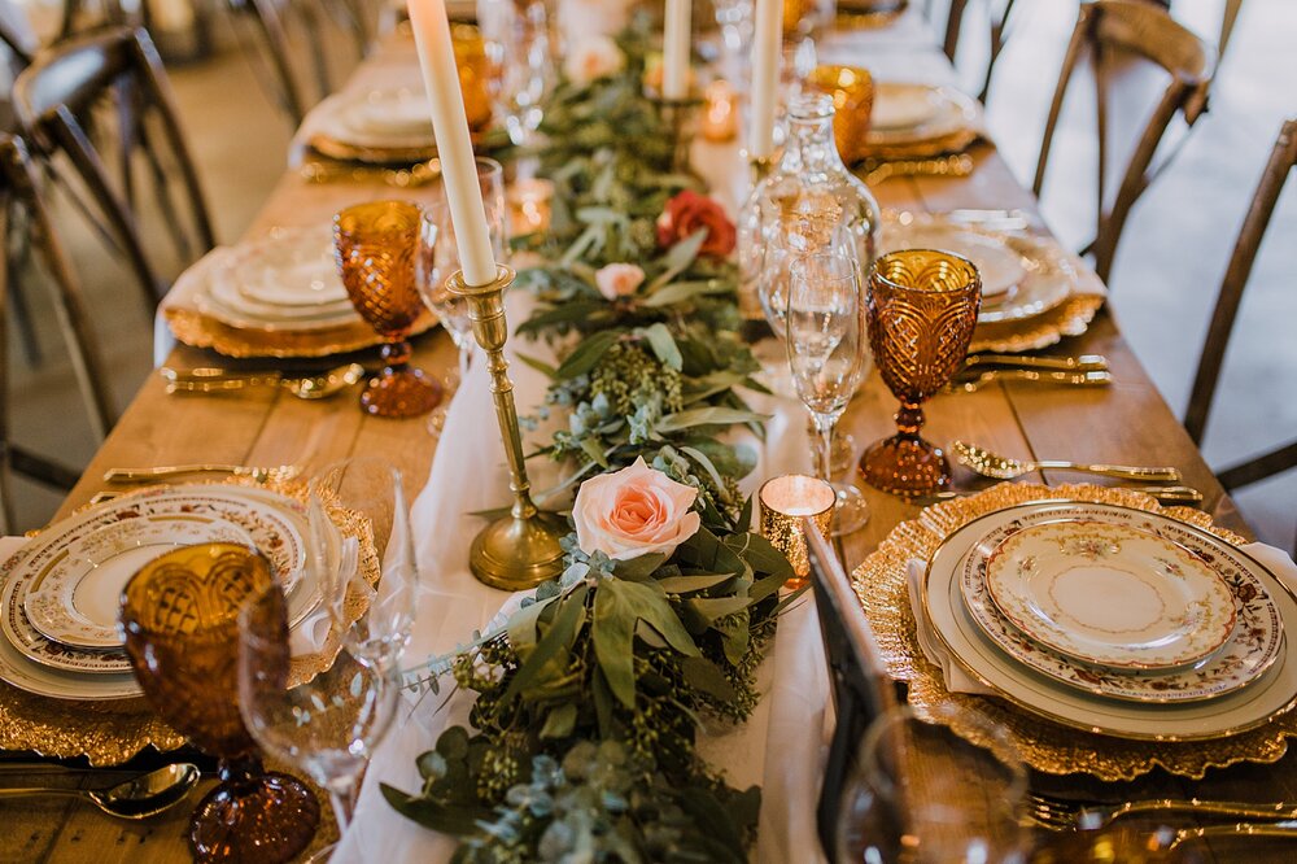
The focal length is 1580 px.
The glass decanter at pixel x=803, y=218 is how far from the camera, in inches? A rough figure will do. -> 49 in
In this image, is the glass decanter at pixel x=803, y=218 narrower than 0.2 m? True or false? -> true
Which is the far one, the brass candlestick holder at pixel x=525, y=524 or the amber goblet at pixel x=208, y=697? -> the brass candlestick holder
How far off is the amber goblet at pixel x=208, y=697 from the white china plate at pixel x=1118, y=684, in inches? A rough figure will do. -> 19 in
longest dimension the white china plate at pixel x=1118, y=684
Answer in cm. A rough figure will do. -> 18 cm
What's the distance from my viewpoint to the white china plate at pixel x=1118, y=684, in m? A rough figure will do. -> 0.88 m
